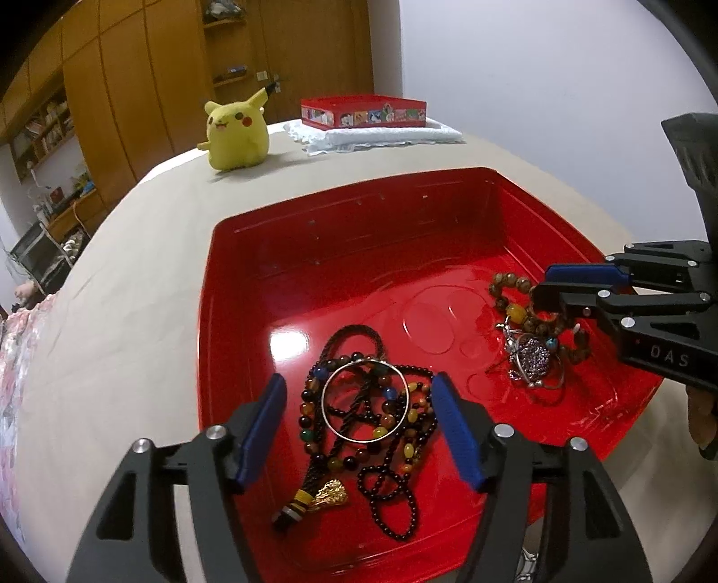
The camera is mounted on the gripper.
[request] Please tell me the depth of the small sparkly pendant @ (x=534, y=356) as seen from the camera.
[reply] 0.157 meters.
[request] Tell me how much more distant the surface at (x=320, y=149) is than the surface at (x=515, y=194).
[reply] 0.273 meters.
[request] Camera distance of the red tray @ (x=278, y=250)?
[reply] 0.213 meters.
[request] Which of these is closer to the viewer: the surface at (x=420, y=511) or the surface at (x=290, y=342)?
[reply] The surface at (x=420, y=511).
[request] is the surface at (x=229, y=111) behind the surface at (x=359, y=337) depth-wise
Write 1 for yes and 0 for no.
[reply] 1
